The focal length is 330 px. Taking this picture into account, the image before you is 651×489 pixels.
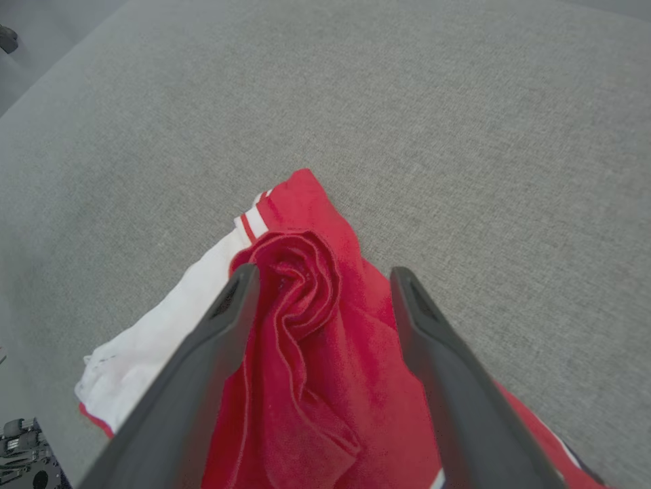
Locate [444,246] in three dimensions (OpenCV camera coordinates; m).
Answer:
(0.062, 0.001, 0.177)

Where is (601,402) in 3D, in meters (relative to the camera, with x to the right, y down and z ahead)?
(0.114, 0.065, 0.137)

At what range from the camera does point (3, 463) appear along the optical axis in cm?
40.3

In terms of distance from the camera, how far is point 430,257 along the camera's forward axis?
0.177 meters

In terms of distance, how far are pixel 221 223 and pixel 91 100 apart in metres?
0.250

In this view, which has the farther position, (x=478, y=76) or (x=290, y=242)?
(x=478, y=76)

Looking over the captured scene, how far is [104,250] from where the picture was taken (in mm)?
244

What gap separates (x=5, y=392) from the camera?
2.263 ft

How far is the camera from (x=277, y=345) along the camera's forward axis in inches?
5.44

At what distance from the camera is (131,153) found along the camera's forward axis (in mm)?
275

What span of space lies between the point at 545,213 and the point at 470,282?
54 mm

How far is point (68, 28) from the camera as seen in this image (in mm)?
1594

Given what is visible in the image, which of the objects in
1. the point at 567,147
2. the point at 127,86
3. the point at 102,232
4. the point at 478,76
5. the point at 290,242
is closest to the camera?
the point at 290,242

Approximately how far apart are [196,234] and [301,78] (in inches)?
5.71

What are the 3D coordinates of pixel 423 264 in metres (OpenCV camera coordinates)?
(0.051, 0.011, 0.176)

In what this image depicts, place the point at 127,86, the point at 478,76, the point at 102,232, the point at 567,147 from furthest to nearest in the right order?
the point at 127,86 → the point at 102,232 → the point at 478,76 → the point at 567,147

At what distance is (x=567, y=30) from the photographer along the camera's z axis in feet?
0.747

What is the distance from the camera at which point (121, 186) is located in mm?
263

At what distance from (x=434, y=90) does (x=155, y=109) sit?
23.6 cm

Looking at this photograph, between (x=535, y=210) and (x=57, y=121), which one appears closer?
(x=535, y=210)

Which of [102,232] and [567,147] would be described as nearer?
[567,147]

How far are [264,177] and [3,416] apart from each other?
901mm

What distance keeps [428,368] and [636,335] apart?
5.08 inches
